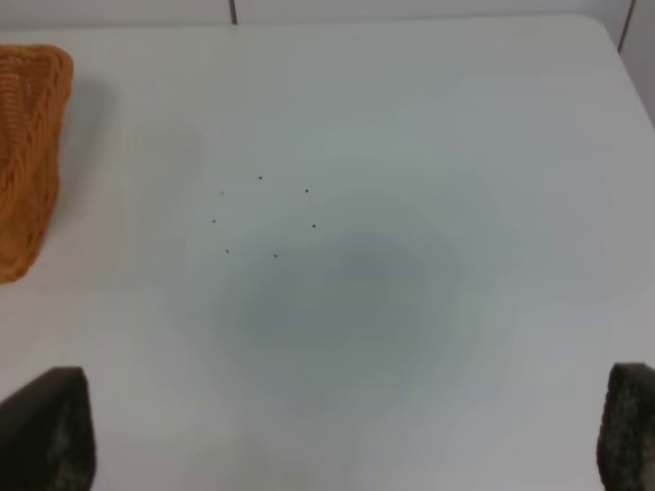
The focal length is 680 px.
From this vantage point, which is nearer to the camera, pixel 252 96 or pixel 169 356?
pixel 169 356

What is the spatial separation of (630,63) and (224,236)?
1.608ft

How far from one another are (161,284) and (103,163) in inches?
5.60

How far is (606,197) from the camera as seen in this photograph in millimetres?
524

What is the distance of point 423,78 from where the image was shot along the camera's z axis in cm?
64.1

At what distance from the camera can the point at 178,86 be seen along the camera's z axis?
643 mm

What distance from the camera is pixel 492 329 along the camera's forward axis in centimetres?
44.8

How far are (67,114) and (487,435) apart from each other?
17.72 inches

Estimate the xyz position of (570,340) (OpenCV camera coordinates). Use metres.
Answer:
(0.155, 0.061, 0.438)

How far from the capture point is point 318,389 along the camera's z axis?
0.423 meters

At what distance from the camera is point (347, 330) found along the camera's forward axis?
45.2 cm

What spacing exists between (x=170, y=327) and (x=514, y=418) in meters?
0.226

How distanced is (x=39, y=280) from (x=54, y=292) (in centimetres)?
1.7

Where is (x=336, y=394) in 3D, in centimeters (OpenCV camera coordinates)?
(0.6, 9.1, 42.0)

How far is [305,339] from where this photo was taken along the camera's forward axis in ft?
1.471

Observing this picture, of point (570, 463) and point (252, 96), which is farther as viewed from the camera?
point (252, 96)

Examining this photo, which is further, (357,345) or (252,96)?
(252,96)

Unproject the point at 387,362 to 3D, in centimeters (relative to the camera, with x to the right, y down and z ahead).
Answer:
(3.8, 7.5, 43.3)

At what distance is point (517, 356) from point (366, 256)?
0.126 m

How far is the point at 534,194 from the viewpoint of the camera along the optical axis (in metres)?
0.530

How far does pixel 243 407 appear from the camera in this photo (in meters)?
0.417
